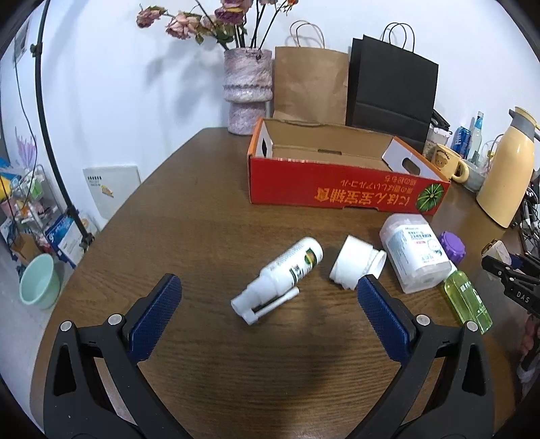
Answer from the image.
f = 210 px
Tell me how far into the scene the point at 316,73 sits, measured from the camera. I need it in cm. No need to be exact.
That's 45 centimeters.

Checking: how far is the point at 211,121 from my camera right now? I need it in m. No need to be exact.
The point at 211,121 sits about 0.61 meters away.

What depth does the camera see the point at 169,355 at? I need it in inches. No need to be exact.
It's roughly 5 inches from the lens.

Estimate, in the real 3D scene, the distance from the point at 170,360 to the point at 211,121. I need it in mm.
Approximately 648 millimeters.

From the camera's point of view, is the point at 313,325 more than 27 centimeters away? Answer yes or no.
no

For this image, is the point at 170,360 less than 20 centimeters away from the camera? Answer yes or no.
yes

